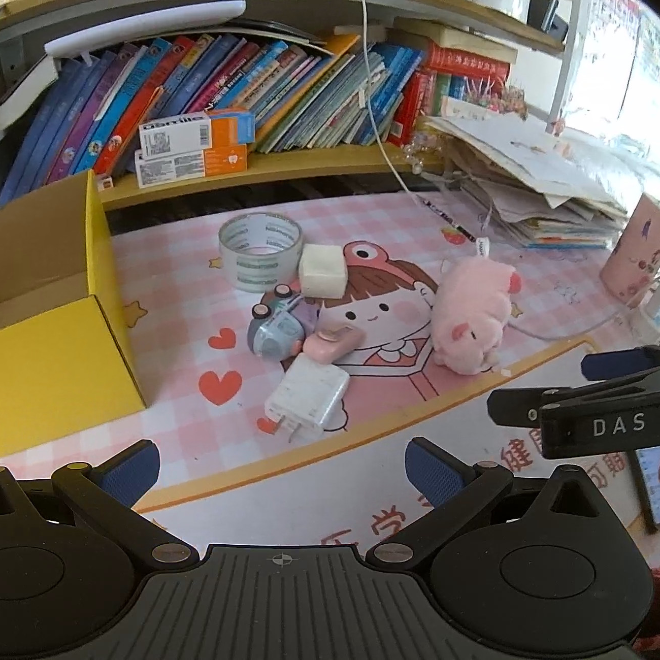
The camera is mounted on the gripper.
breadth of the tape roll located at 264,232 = 3.1 in
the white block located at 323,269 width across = 1.8 in
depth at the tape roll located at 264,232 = 15.8 in
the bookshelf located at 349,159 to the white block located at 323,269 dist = 10.7 in
